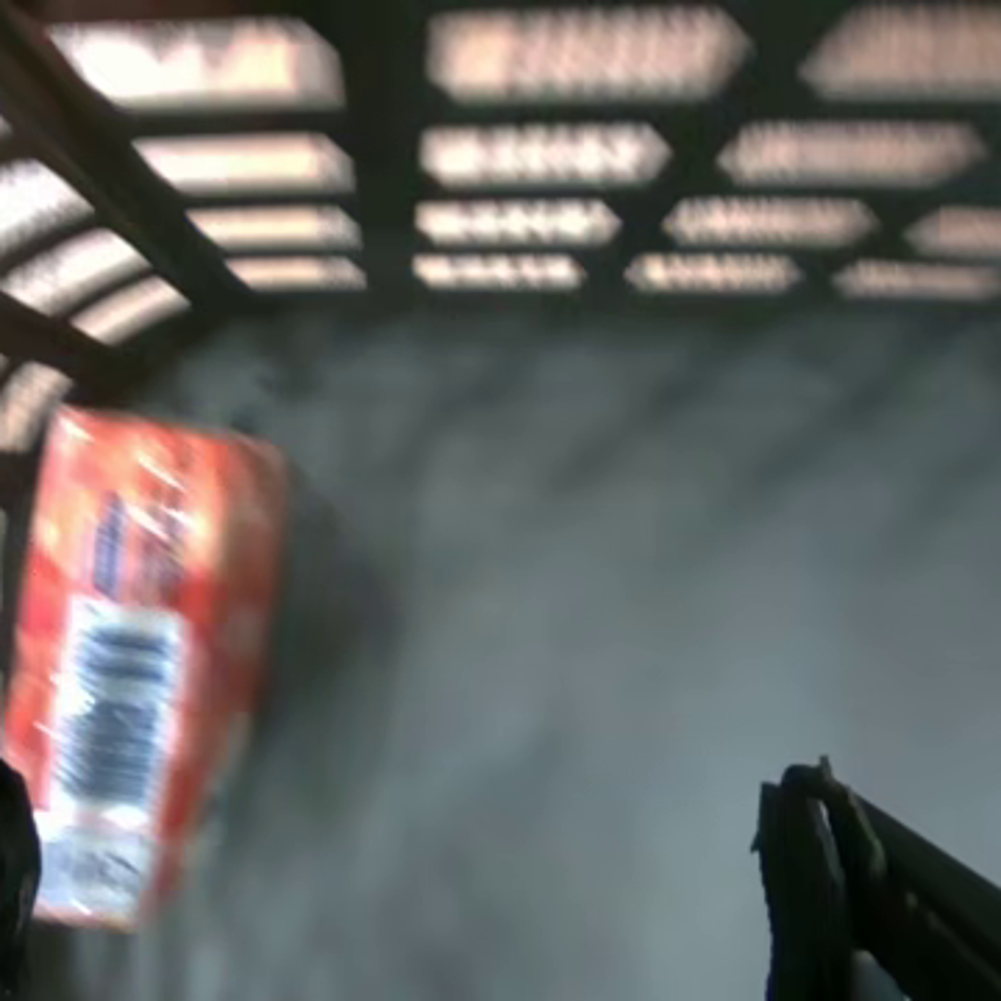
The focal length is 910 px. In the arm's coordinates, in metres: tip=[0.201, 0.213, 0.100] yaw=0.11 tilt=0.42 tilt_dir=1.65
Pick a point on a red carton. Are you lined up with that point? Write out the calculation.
Red carton: at (157, 532)
Going straight down, the gripper lands at: (396, 655)
Offset right in the image ≈ -0.035 m
Offset up in the image ≈ 0.028 m
Image right, in the arm's axes = (cos(yaw), sin(yaw)) = (cos(0.11), sin(0.11)) = (0.994, 0.110)
Image up, in the arm's axes = (-sin(yaw), cos(yaw)) = (-0.110, 0.994)
Move = offset right × image right + offset up × image up = -0.035 × (0.994, 0.110) + 0.028 × (-0.110, 0.994) = (-0.038, 0.024) m
Target = tip + move = (0.201, 0.213) + (-0.038, 0.024) = (0.163, 0.237) m
Distance to move = √((-0.038)² + 0.024²) = 0.045 m
Lined up (within 0.02 m)? 0.045 ≥ 0.02, so no
